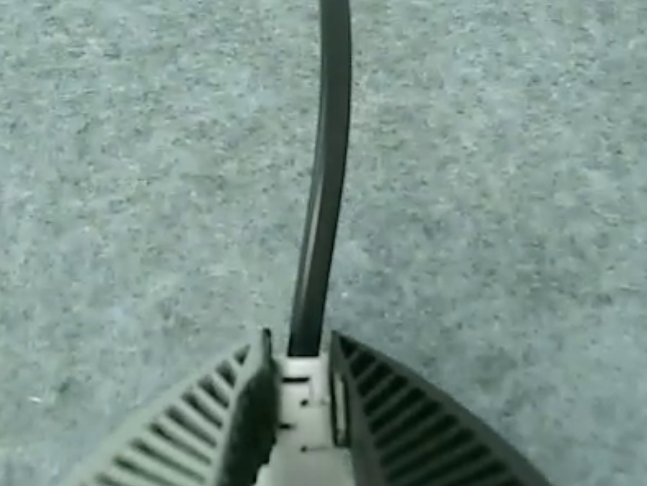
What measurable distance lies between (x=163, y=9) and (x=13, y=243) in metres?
0.088

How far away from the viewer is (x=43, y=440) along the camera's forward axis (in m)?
0.177

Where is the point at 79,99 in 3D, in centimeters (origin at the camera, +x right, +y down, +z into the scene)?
(-7.2, -4.3, 22.3)

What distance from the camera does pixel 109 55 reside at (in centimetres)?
23.0

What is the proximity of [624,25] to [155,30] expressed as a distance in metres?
0.144

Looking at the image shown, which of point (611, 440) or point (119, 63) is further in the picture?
point (119, 63)

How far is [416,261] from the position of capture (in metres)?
0.188

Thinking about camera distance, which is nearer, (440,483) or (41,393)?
(440,483)

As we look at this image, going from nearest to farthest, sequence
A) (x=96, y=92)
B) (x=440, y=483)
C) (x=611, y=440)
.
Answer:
(x=440, y=483)
(x=611, y=440)
(x=96, y=92)

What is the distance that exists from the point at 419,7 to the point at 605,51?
0.190 ft

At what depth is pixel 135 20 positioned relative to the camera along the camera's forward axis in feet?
0.776

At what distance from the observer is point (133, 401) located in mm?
180

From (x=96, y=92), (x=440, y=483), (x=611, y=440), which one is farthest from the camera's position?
(x=96, y=92)

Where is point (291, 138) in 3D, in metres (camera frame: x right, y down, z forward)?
(-0.009, -0.030, 0.213)

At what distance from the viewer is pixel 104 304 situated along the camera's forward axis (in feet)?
0.636

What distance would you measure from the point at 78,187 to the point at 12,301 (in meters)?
0.035

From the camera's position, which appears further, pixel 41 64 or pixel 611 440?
pixel 41 64

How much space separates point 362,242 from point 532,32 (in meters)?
0.088

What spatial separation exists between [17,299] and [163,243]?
1.55 inches

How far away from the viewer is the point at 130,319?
19.1cm

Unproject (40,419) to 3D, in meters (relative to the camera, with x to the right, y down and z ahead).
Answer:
(-0.067, 0.042, 0.180)

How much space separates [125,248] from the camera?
0.200 meters

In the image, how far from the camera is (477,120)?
0.679 feet
